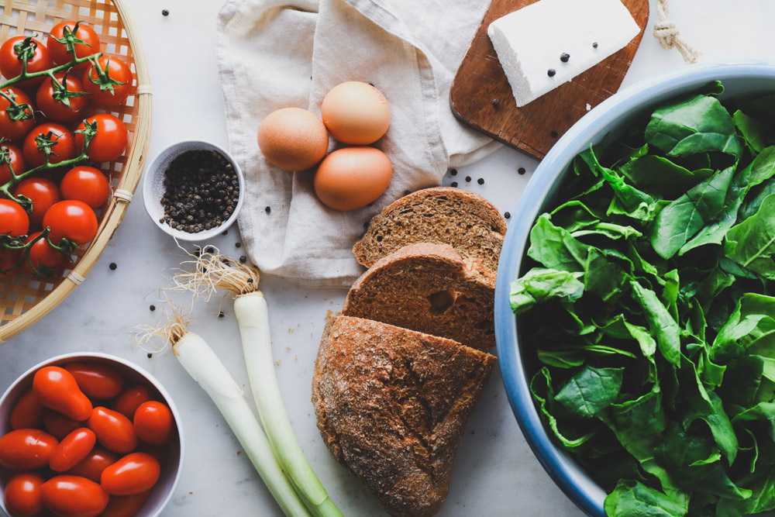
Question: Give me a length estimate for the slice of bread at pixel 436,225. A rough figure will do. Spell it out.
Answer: Four inches

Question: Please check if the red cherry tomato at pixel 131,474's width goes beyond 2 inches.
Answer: No

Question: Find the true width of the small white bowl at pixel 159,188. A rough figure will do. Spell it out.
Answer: Three inches

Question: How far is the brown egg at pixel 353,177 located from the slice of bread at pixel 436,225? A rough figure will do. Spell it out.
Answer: Three inches

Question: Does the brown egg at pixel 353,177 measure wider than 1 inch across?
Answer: Yes

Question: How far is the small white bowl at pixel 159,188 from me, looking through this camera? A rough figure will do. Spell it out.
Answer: Twenty-two inches

